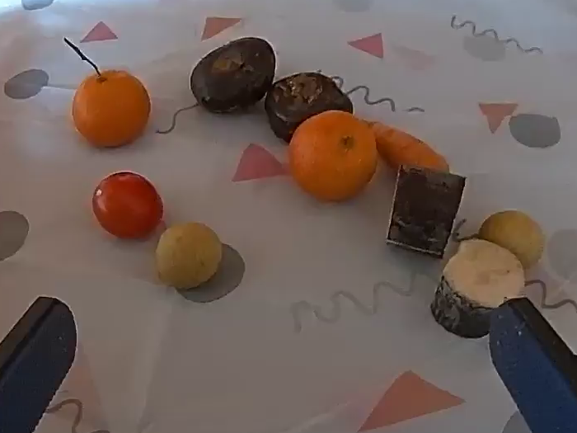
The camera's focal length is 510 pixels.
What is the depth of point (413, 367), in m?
0.167
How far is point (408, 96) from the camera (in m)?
0.281
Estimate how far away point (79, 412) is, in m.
0.154
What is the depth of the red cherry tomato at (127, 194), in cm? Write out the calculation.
Physical span: about 2.8 cm
Opposite edges: (127, 171), (127, 238)
Span in pixels = 238 - 171 = 67 px
Distance = focal length * physical span / span in pixels = 510 * 2.8 / 67 = 21.3 cm
